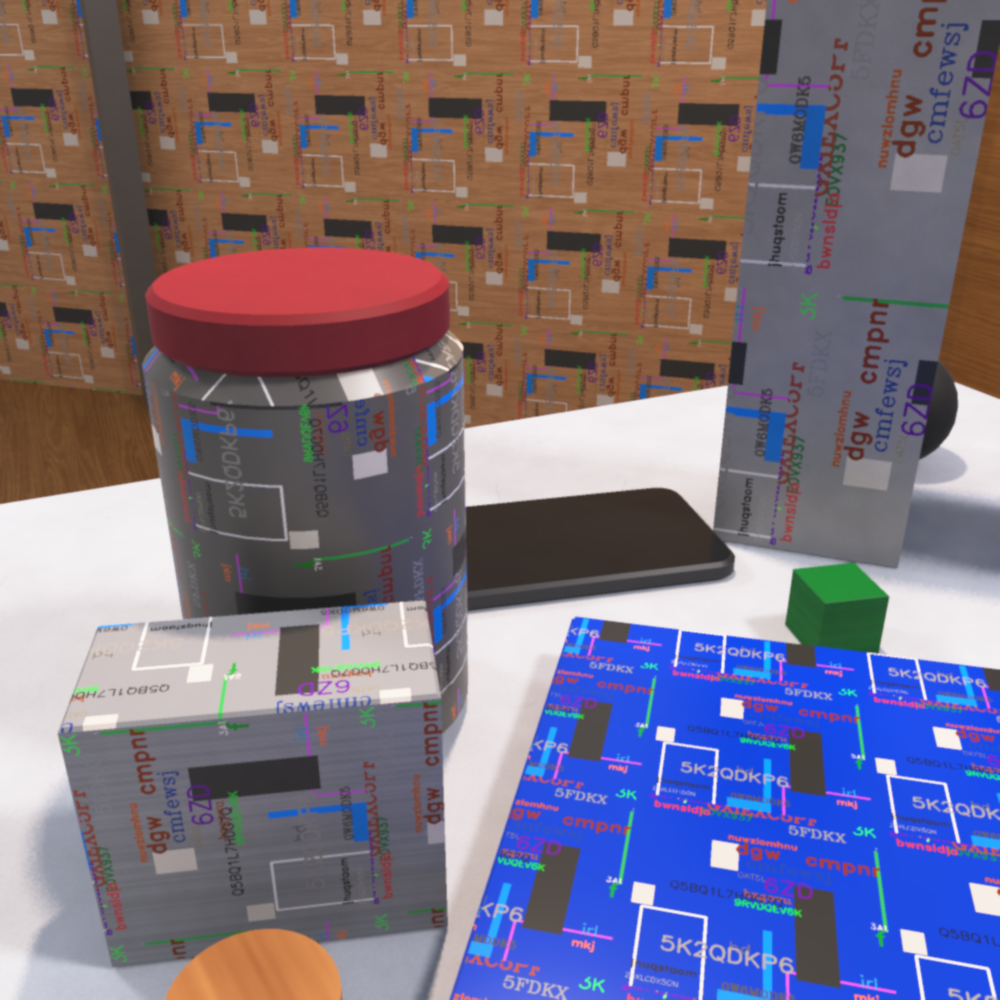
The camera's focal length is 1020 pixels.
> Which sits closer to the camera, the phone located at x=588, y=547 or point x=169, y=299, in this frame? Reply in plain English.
It's point x=169, y=299.
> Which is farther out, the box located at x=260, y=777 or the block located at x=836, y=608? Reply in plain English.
Farther: the block
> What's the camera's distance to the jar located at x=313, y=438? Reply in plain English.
The depth is 238 millimetres.
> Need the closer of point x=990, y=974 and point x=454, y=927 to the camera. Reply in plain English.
Point x=990, y=974 is in front.
